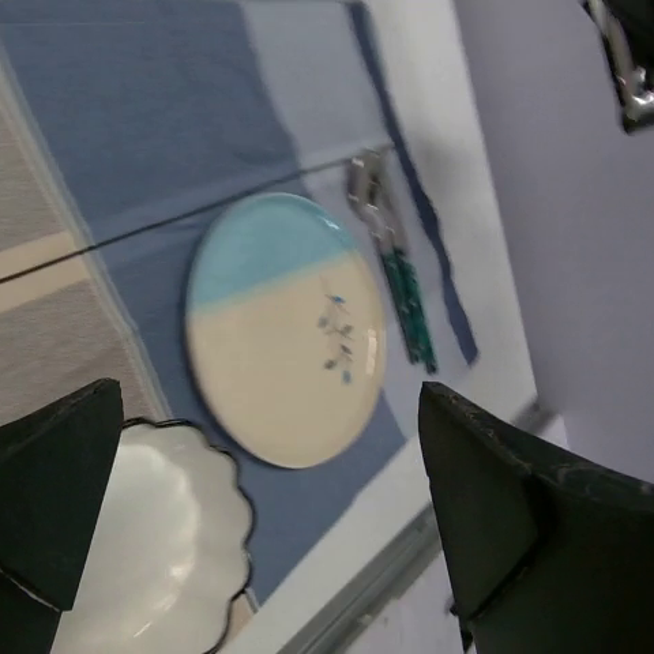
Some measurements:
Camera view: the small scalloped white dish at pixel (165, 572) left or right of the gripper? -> left
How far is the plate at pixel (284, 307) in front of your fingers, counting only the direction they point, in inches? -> 8 inches
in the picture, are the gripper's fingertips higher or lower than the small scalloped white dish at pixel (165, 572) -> higher
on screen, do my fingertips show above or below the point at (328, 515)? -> above
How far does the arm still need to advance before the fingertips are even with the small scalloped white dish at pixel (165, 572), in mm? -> 7 millimetres
